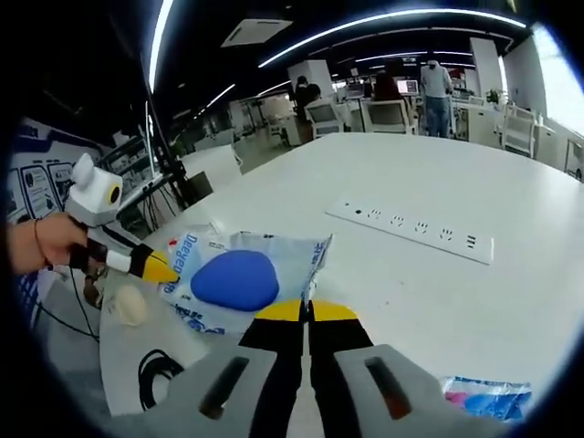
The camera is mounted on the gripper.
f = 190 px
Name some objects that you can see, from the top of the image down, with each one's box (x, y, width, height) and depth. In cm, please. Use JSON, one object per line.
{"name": "computer monitor", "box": [397, 80, 22, 16], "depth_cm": 218.4}
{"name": "computer monitor", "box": [347, 82, 17, 17], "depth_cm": 278.1}
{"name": "white office chair", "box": [363, 99, 54, 36], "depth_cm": 160.3}
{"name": "white office chair", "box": [305, 99, 38, 40], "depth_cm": 238.7}
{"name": "white power strip", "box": [325, 201, 169, 64], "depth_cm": 22.2}

